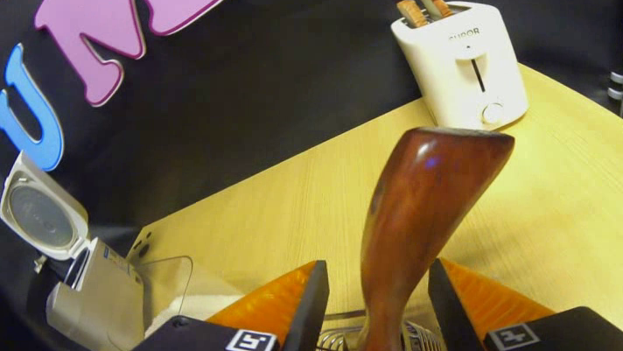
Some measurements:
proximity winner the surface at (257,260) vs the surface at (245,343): The surface at (245,343).
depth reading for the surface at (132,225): 754 mm.
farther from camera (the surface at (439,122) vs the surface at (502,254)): The surface at (439,122).
